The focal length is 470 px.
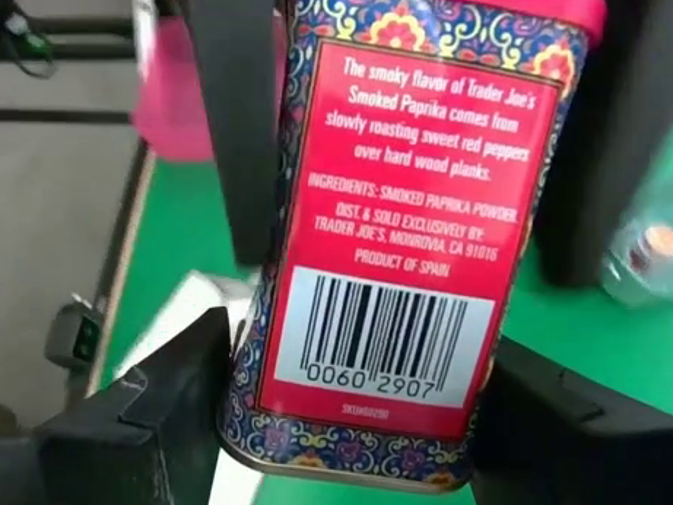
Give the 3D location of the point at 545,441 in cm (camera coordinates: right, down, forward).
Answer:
(3.0, 2.7, 7.0)

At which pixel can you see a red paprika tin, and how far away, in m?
(402, 212), 0.070 m

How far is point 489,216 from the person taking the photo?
71mm

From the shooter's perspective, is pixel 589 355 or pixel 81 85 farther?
pixel 81 85

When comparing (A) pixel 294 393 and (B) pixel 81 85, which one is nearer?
(A) pixel 294 393

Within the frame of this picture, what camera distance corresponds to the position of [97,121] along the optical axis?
1662 mm

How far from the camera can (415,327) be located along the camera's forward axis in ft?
0.24

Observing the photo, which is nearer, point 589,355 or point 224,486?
point 224,486

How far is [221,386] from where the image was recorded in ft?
0.29

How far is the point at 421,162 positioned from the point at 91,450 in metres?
0.05

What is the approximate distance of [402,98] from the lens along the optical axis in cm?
6.6

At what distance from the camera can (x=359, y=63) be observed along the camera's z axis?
65 mm

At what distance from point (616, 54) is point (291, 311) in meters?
0.06

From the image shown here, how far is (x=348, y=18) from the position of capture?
0.06 meters

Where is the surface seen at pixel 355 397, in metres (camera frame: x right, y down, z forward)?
(0.003, 0.023, 0.075)

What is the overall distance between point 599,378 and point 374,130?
1.558 feet

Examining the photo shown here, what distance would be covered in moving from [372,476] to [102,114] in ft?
6.23

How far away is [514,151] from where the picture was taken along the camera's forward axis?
6.9cm
